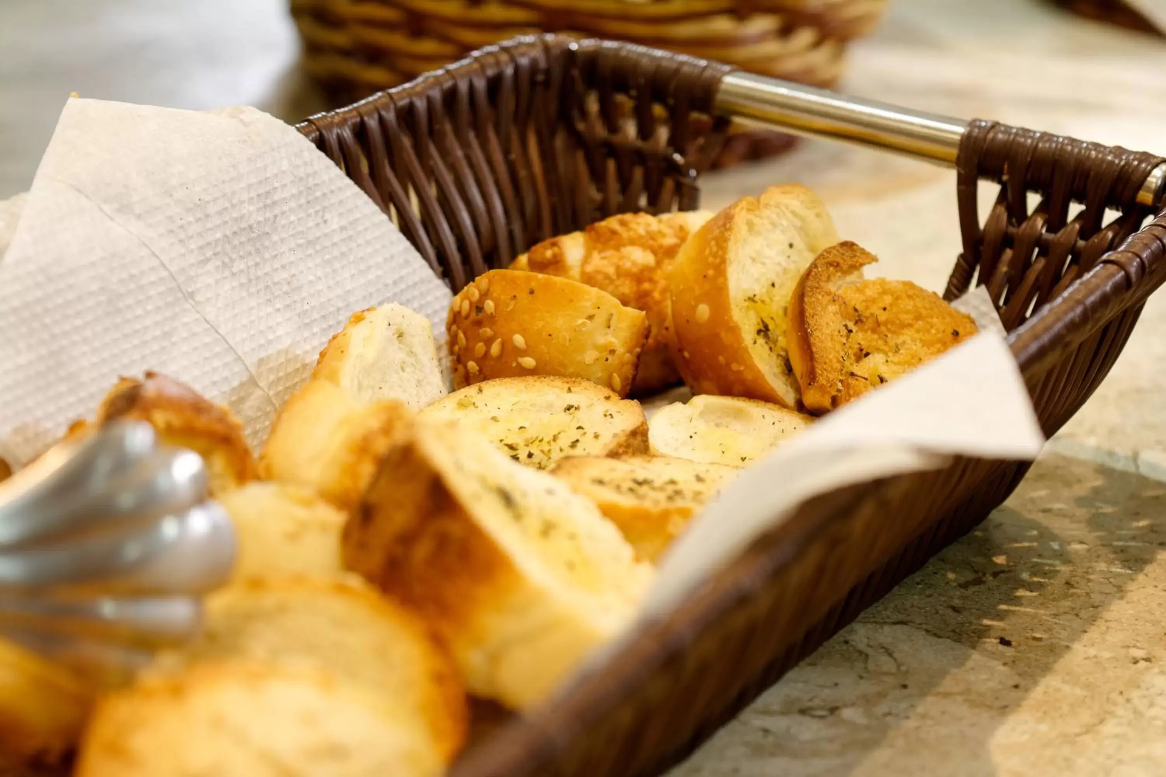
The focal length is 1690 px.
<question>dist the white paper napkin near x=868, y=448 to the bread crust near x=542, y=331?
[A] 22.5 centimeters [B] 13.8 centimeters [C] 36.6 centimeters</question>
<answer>A</answer>
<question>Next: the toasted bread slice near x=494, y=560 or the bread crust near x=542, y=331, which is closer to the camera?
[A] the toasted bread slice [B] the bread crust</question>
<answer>A</answer>
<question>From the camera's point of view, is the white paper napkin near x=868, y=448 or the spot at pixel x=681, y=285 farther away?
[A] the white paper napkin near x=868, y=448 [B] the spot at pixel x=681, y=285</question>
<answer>B</answer>
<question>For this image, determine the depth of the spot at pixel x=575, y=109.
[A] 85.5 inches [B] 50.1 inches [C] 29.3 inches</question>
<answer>C</answer>
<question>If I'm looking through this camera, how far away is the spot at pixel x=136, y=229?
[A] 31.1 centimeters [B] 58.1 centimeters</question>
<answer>B</answer>
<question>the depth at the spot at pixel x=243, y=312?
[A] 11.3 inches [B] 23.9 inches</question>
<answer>B</answer>
